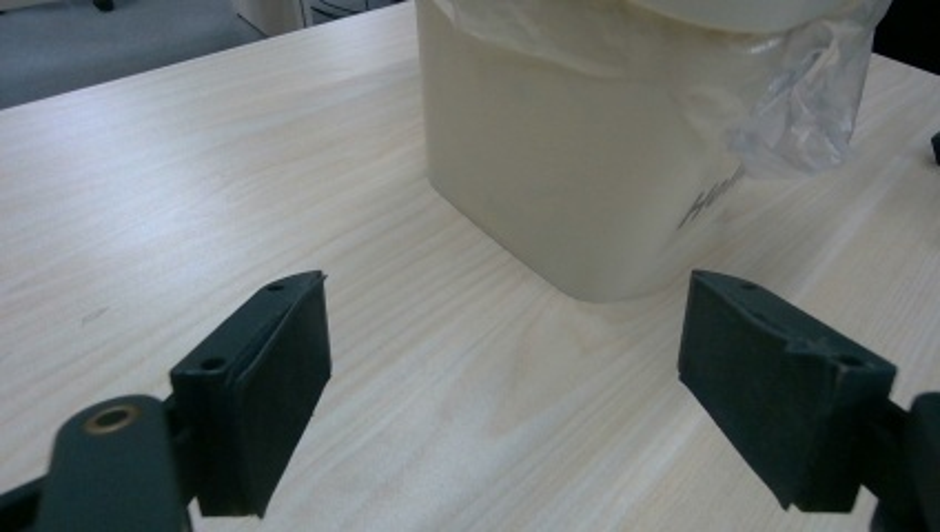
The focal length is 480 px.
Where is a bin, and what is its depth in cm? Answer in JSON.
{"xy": [606, 103], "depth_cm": 15.7}
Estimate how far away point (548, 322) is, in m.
0.22
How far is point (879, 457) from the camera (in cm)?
6.1
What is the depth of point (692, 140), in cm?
15.5
